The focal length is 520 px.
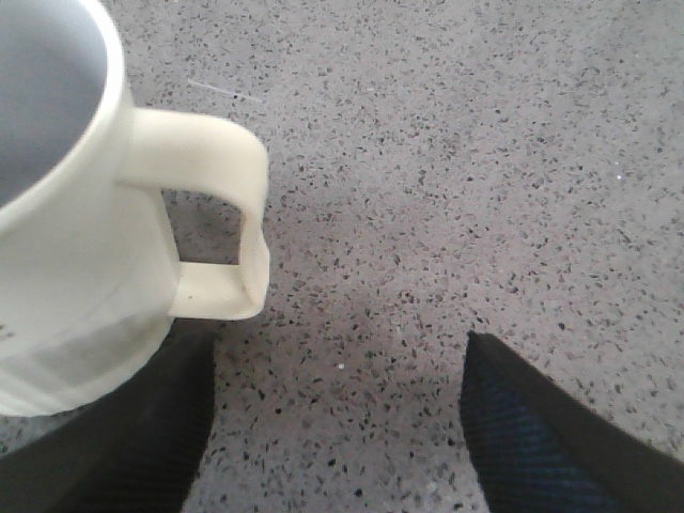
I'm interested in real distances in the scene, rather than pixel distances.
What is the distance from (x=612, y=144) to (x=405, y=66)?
0.318 ft

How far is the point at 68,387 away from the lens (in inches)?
5.54

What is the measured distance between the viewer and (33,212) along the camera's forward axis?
83 millimetres

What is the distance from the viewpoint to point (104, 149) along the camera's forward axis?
0.092 m

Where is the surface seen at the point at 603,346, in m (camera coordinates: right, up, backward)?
(0.092, -0.036, -0.184)

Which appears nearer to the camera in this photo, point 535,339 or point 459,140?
point 535,339

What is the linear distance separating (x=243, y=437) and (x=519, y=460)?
0.312 feet

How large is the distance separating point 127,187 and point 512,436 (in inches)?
3.35

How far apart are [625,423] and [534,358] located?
3.4 cm

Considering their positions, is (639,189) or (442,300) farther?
(639,189)

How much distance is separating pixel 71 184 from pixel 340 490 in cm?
11.4

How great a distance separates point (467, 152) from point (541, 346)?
8.5cm

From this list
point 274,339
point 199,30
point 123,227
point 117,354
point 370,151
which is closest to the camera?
point 123,227

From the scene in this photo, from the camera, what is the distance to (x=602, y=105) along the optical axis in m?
0.242

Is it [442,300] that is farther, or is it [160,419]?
[442,300]

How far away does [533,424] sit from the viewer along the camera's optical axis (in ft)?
0.266

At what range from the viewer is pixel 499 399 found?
9.5cm

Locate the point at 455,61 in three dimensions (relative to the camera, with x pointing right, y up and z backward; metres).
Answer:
(0.054, 0.085, -0.246)

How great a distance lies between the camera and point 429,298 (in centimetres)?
18.6

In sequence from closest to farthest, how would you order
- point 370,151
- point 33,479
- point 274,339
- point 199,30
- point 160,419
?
point 33,479 → point 160,419 → point 274,339 → point 370,151 → point 199,30

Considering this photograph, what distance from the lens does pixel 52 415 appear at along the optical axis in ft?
0.518

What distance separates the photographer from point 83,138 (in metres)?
0.089

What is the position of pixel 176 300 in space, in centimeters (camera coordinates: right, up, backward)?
(-5.0, -1.8, -16.4)
